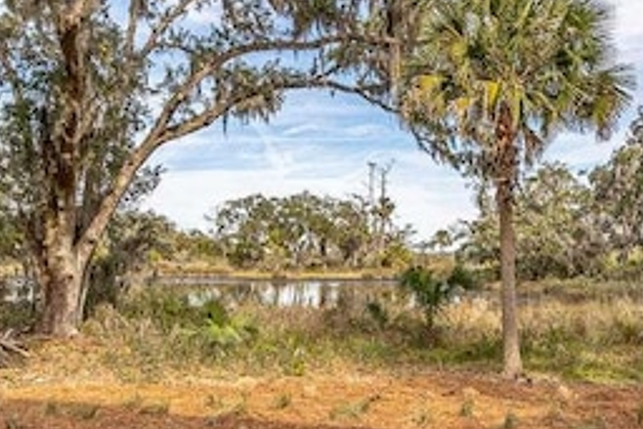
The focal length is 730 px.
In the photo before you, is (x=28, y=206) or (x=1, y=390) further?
(x=28, y=206)

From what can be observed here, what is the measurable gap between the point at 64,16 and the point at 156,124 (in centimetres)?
267

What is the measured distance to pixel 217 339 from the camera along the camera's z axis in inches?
479

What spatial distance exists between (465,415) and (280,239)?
51.2 metres

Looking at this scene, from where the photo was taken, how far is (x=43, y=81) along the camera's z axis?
14088 mm

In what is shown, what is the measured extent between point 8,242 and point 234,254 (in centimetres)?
4427

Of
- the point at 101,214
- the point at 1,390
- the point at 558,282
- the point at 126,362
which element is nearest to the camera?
the point at 1,390

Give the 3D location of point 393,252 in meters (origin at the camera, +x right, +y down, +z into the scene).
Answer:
(5.91, 3.13, 58.64)

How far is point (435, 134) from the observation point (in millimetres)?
13836

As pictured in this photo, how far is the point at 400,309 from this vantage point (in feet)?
52.1

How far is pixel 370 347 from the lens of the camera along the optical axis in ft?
45.6

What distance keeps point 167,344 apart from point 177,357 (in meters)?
0.70

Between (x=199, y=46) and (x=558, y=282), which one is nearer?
(x=199, y=46)

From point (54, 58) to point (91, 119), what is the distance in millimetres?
1493

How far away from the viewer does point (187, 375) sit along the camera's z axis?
10184 millimetres

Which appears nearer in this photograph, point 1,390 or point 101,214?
point 1,390

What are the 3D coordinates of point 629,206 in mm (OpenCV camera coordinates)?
(9310, -198, 21564)

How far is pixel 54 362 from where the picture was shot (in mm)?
11328

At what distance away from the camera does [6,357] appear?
11.3 metres

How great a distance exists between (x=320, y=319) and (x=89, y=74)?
668 cm

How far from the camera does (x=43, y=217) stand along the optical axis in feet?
46.4

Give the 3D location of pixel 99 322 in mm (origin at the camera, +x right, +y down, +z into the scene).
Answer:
(-4281, 2131, 14459)

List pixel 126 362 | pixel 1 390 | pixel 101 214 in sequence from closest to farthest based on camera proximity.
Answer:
pixel 1 390, pixel 126 362, pixel 101 214
